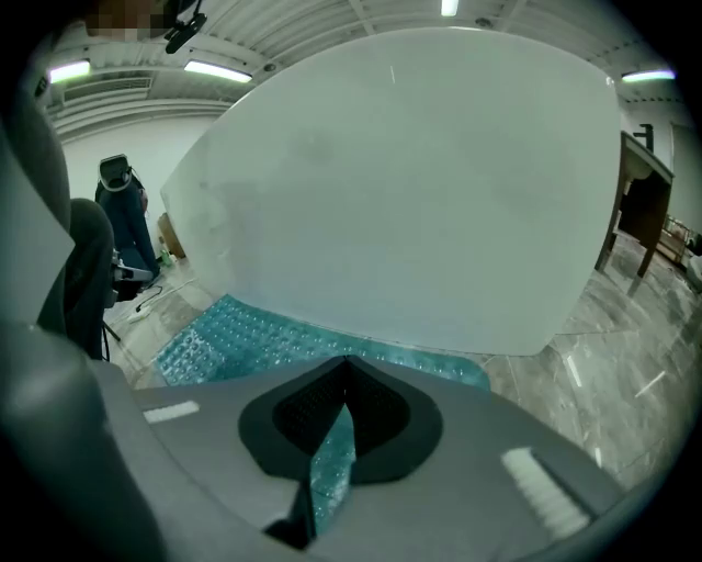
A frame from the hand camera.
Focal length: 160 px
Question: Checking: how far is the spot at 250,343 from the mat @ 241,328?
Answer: roughly 3.2 inches

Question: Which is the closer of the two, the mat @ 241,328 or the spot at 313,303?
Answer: Closer: the spot at 313,303

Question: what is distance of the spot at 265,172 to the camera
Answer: Somewhere near 10.4 inches.

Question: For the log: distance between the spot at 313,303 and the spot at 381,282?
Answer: 7.5 inches

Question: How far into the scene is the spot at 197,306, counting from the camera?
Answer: Looks like 26.8 inches.

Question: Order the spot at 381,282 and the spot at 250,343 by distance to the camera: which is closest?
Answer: Looks like the spot at 381,282.

